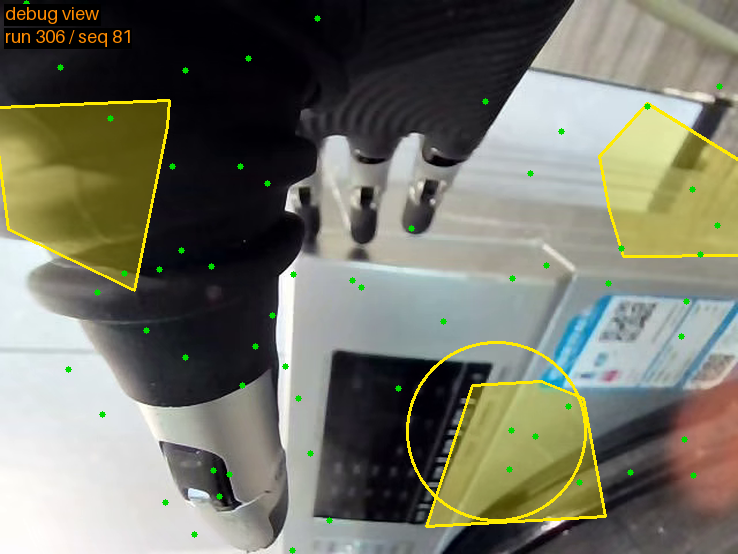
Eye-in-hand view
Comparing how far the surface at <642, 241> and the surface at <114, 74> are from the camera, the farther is the surface at <642, 241>.
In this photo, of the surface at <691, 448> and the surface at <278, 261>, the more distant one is the surface at <691, 448>.
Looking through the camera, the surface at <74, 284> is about 5.2 centimeters away.
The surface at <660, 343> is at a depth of 17.3 centimeters.
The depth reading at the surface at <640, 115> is 65.7 centimeters.
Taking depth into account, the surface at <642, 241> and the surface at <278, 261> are 17.2 centimeters apart.
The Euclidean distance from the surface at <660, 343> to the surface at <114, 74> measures 22.7 centimeters.
